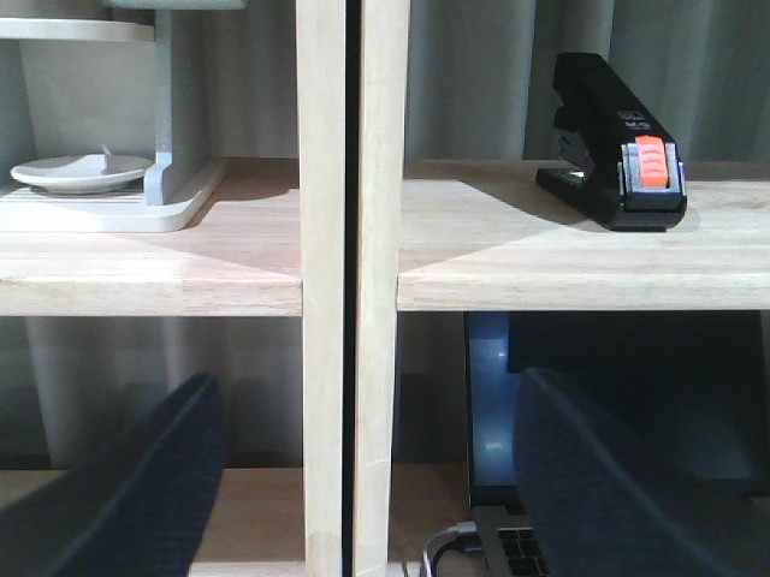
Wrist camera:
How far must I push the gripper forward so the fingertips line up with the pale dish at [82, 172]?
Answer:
around 26.4cm
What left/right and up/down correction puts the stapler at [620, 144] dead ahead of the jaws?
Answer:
right 14.5cm; up 1.1cm
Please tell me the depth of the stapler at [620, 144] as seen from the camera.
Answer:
around 33.4cm
